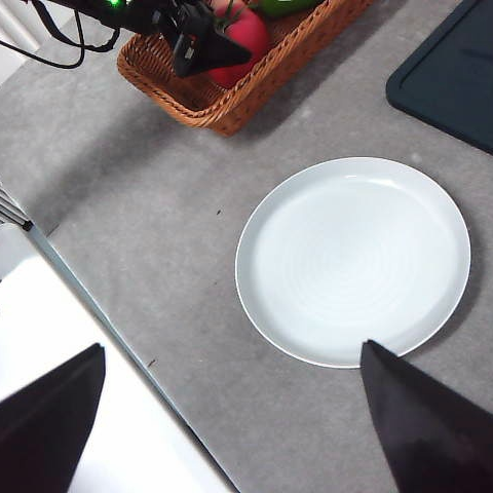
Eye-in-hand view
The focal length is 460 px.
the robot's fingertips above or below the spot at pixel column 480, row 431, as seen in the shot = above
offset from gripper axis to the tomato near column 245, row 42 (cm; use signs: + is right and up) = (1.2, 9.2)
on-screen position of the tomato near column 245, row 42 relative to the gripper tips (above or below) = above
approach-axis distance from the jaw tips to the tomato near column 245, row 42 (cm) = 39.0
